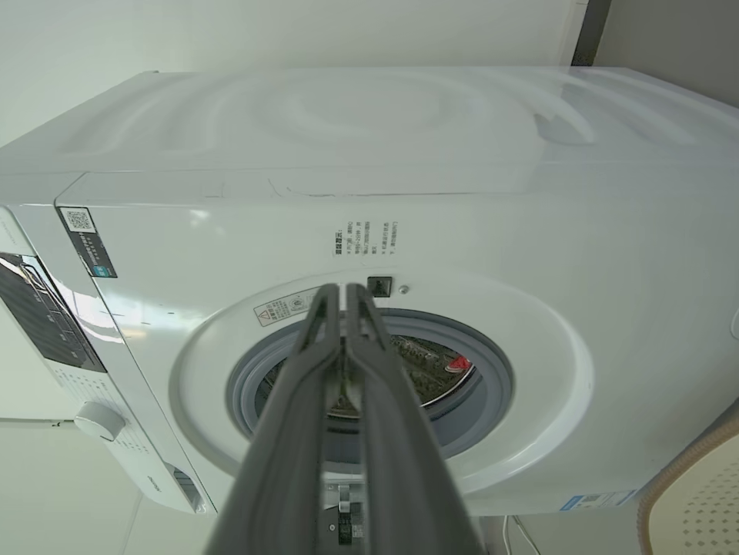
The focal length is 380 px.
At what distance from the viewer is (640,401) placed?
18.29 inches

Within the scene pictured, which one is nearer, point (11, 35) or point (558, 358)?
point (558, 358)

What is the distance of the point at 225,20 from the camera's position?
26.25 inches

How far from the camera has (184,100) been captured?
0.479 metres

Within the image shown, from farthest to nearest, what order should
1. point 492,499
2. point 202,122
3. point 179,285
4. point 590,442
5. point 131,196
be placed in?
point 492,499, point 590,442, point 202,122, point 179,285, point 131,196

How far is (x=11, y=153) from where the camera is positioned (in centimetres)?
30.7

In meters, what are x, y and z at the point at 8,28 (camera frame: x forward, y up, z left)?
(0.616, 0.472, 0.681)

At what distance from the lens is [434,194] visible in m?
0.275

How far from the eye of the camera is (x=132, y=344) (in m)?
0.341

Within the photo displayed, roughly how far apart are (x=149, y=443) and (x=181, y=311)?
10.26 inches

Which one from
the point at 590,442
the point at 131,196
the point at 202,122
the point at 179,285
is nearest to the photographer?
the point at 131,196

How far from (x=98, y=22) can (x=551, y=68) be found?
870mm

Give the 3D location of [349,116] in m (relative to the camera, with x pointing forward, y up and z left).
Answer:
(0.429, 0.185, 0.023)

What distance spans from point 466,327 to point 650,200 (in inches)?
7.23

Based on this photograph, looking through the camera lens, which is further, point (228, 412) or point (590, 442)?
point (590, 442)

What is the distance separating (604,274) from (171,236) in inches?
13.95

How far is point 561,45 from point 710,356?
643 mm

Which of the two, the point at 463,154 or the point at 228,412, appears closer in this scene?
the point at 463,154

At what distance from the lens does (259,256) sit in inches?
11.38

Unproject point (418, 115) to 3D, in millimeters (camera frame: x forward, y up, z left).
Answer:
(441, 189, -56)

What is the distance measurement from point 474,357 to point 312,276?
21.0cm

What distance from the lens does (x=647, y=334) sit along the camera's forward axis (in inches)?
15.27

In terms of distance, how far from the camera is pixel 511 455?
0.561 m
